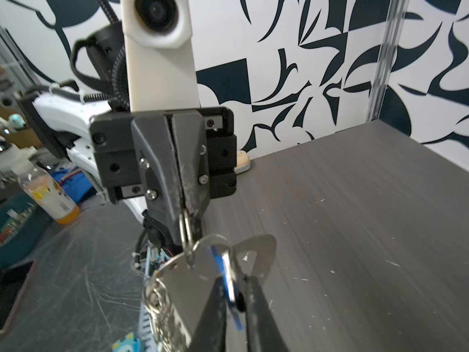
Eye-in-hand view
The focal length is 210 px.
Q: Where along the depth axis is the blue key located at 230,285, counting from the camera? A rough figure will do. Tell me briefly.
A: It's about 3 inches away.
